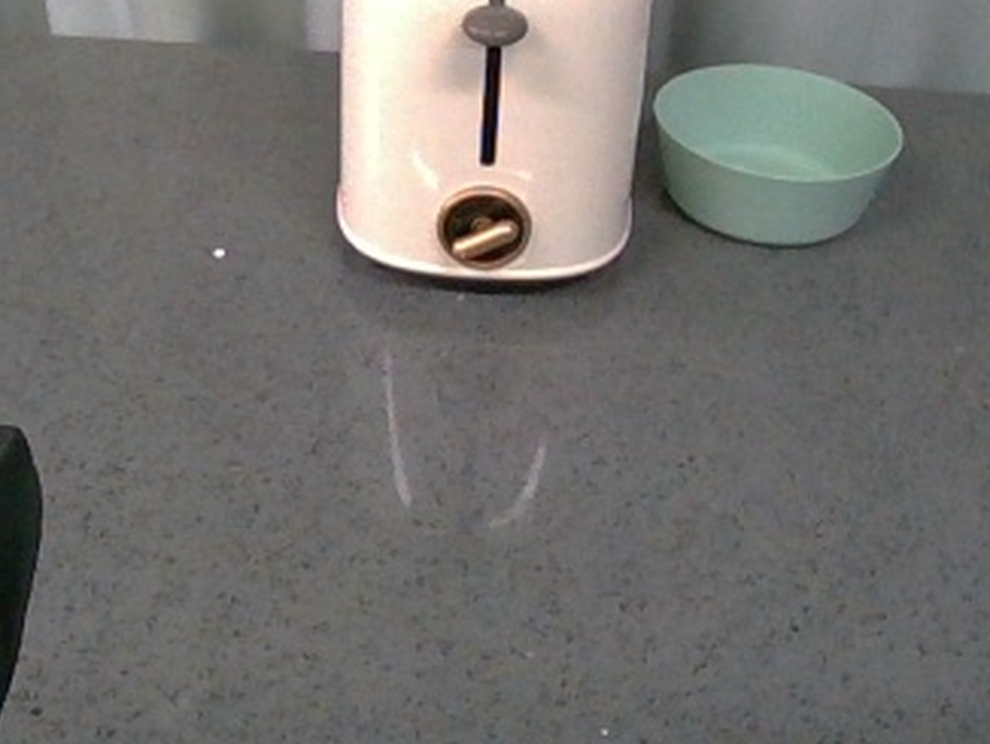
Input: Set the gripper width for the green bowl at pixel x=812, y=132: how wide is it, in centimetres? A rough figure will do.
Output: Probably around 11 centimetres.
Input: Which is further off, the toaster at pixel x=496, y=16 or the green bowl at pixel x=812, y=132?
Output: That's the green bowl.
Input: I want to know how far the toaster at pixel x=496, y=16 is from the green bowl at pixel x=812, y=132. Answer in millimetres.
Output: Close to 269 millimetres.
